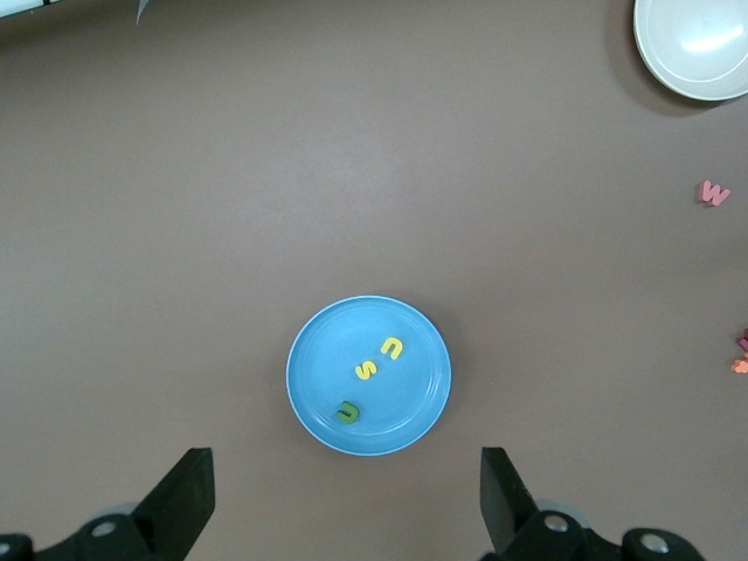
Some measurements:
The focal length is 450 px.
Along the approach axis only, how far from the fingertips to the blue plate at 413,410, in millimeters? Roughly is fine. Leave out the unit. 391
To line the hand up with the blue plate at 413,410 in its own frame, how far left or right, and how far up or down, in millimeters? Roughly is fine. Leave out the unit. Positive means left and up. [-54, -129]
